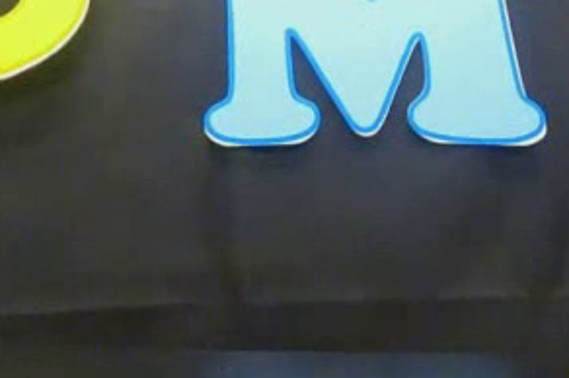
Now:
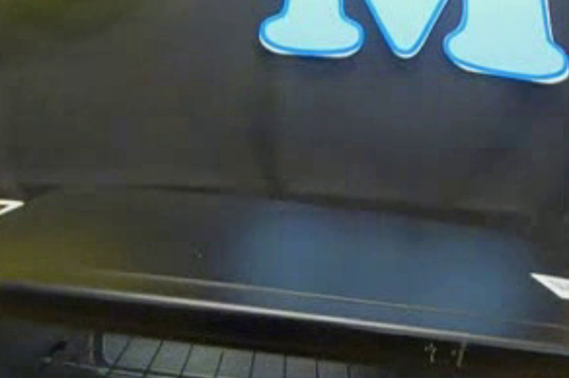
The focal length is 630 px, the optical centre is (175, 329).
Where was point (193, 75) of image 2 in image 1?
[137, 178]
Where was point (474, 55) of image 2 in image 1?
[442, 124]
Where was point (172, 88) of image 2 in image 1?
[114, 196]
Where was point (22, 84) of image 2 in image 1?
out of view
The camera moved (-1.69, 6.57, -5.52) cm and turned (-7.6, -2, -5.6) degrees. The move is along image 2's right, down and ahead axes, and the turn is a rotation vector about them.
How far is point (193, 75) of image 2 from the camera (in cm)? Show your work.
Same point in image 1: (137, 178)
Lens distortion: too large to triangulate
Depth ≈ 60.6 cm
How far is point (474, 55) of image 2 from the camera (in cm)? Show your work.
Same point in image 1: (442, 124)
Lens distortion: too large to triangulate
Depth ≈ 55.7 cm
